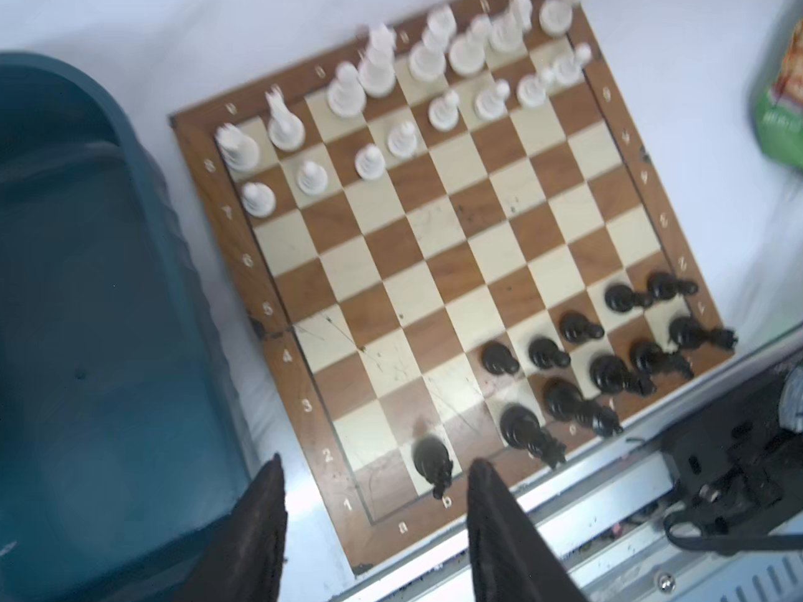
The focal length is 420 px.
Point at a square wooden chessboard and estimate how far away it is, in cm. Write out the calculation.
Location: (447, 255)
Edge pixels: (262, 345), (659, 181)
Span in pixels = √((659 - 262)² + (345 - 181)²) = 430 px
True span ≈ 23.8 cm
Distance from the camera = focal length · true span / span in pixels = 420 · 23.8 / 430 = 23.2 cm
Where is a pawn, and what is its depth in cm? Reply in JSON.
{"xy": [443, 110], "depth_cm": 22.9}
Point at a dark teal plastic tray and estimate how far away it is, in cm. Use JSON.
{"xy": [19, 455], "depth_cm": 21.1}
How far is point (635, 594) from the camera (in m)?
0.238
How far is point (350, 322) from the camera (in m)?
0.219
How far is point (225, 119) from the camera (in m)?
0.223
